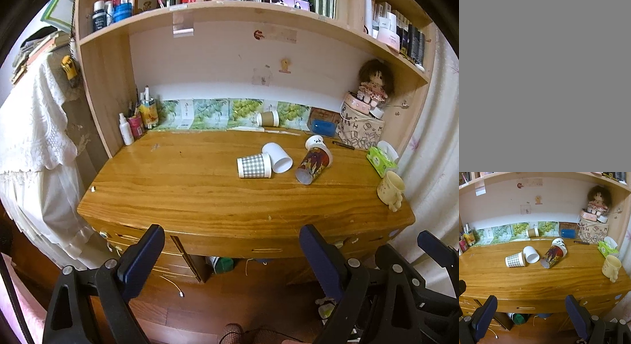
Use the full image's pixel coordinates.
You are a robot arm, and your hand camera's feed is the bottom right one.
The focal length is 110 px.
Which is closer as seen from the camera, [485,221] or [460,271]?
[460,271]

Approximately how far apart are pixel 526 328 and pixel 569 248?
85.5 cm

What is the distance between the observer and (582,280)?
0.452 m

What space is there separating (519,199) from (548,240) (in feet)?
1.168

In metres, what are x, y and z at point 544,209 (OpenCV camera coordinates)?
(0.005, -0.340, 0.691)

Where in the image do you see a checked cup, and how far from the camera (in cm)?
[514,259], 47.2 cm

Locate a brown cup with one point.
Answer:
[532, 232]

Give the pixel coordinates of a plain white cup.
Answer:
(530, 254)

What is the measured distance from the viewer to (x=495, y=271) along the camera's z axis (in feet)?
1.586

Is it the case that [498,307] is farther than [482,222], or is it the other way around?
[482,222]

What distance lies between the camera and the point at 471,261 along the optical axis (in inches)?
21.64

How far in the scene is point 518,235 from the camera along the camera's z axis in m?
0.795

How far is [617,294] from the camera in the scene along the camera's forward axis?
0.412 metres

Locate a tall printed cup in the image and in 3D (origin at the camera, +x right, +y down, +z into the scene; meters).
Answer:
(553, 255), at (0.037, -0.013, 0.487)

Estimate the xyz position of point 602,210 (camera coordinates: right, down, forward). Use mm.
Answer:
(388, -320, 569)

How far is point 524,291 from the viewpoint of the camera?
0.401 metres

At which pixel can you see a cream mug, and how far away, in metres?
(611, 267), 0.418 metres

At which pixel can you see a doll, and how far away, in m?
(597, 206), 0.576 m

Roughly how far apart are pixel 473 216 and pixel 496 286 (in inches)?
24.50

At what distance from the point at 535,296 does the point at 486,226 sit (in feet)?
2.208

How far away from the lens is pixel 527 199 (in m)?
0.635

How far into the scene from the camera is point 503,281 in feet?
1.434

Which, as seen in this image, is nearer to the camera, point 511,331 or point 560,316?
point 511,331
